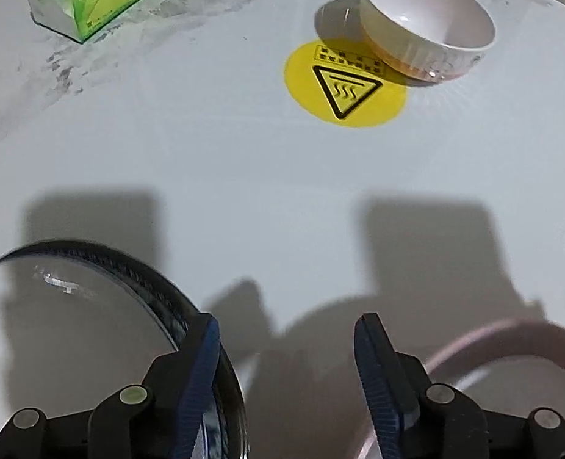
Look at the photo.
* **distance camera to the surface at (294, 267):** 215 mm
* **distance camera to the surface at (240, 24):** 292 mm
* **distance camera to the surface at (481, 247):** 228 mm
* **distance camera to the surface at (66, 143):** 237 mm
* **distance camera to the surface at (79, 286):** 167 mm
